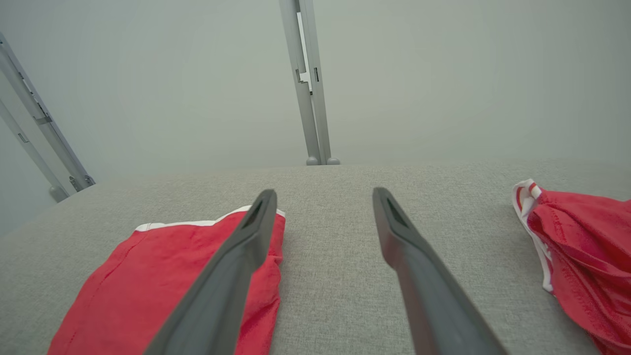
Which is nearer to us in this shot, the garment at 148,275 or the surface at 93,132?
That's the garment at 148,275.
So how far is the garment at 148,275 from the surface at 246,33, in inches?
Roughly 25.2 inches.
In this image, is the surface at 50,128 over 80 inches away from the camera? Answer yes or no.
no
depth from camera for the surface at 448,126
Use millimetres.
Its depth is about 652 millimetres.
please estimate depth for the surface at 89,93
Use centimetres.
About 82.9 centimetres.
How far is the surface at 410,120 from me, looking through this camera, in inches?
Somewhere near 26.1 inches.
